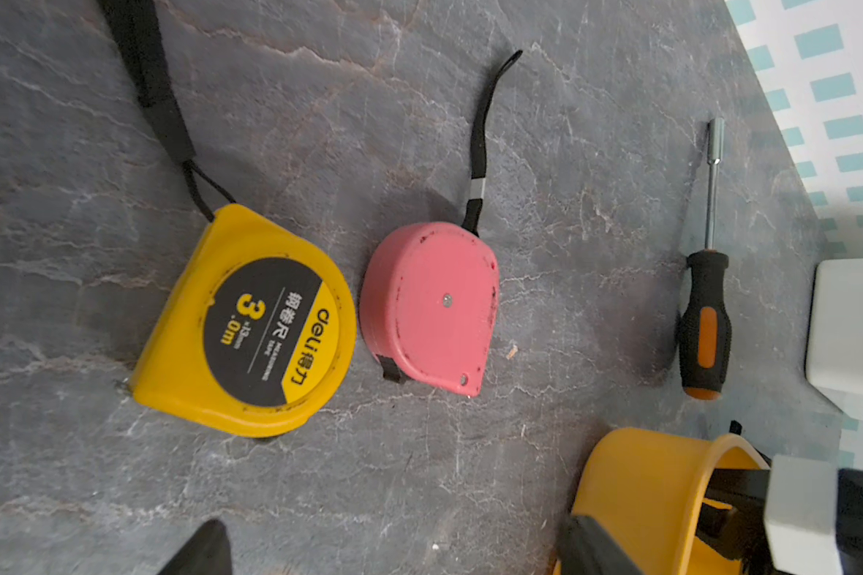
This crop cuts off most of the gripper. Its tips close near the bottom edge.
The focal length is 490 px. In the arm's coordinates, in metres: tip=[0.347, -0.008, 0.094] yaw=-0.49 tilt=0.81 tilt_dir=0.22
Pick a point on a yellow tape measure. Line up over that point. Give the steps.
Yellow tape measure: pixel (249, 351)
Spot straight below the gripper: (234, 443)
Offset right in the image ≈ -0.006 m, ignoring height (the point only appears right of the landing spot because of the viewpoint)
Offset up in the image ≈ 0.031 m
Image right, in the arm's axes = (cos(yaw), sin(yaw)) = (cos(-0.49), sin(-0.49)) = (0.882, -0.471)
Image up, in the arm's axes = (-sin(yaw), cos(yaw)) = (0.471, 0.882)
Move = offset right · image right + offset up · image up = -0.006 · (0.882, -0.471) + 0.031 · (0.471, 0.882) = (0.009, 0.030) m
Target = tip + move = (0.347, -0.008) + (0.009, 0.030) = (0.356, 0.022) m
Distance to move = √(0.009² + 0.030²) = 0.031 m
Lined up to begin with (within 0.02 m)? 0.031 ≥ 0.02, so no
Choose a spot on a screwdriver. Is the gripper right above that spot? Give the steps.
Screwdriver: pixel (702, 333)
Spot straight below the gripper: (234, 443)
Offset right in the image ≈ 0.314 m
Offset up in the image ≈ 0.018 m
Image right, in the arm's axes = (cos(yaw), sin(yaw)) = (cos(-0.49), sin(-0.49)) = (0.882, -0.471)
Image up, in the arm's axes = (-sin(yaw), cos(yaw)) = (0.471, 0.882)
Move = offset right · image right + offset up · image up = 0.314 · (0.882, -0.471) + 0.018 · (0.471, 0.882) = (0.285, -0.132) m
Target = tip + move = (0.347, -0.008) + (0.285, -0.132) = (0.632, -0.140) m
Distance to move = √(0.285² + (-0.132)²) = 0.314 m
Lined up (within 0.02 m)? 0.314 ≥ 0.02, so no
